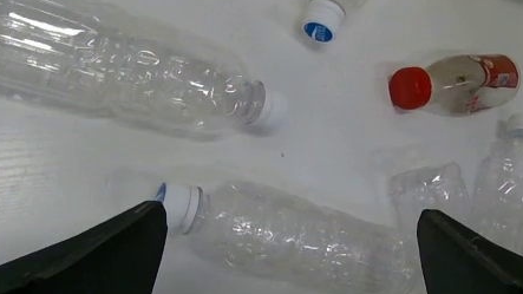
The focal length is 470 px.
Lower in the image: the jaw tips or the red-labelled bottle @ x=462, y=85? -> the jaw tips
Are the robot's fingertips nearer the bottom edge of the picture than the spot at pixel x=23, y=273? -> no
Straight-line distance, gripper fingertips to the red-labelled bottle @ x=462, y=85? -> approximately 353 mm
